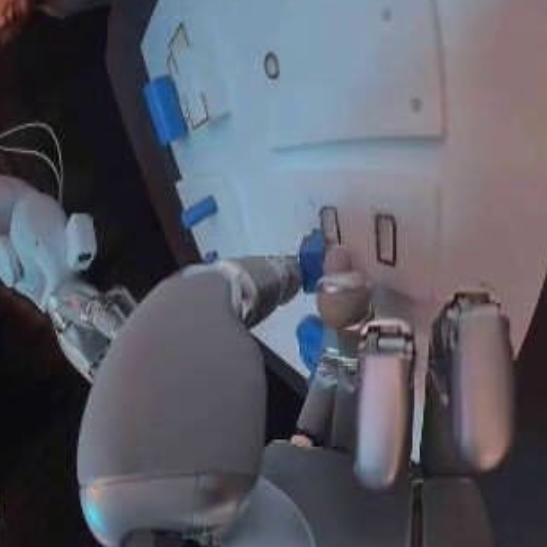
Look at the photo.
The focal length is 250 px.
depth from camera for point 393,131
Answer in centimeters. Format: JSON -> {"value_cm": 9.1}
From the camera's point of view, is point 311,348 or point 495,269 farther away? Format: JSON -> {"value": "point 311,348"}
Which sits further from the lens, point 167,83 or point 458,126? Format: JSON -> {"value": "point 167,83"}
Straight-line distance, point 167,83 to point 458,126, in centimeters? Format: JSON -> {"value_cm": 26.1}
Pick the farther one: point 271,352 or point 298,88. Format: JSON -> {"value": "point 271,352"}
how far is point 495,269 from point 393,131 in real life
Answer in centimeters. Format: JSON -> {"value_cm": 6.7}
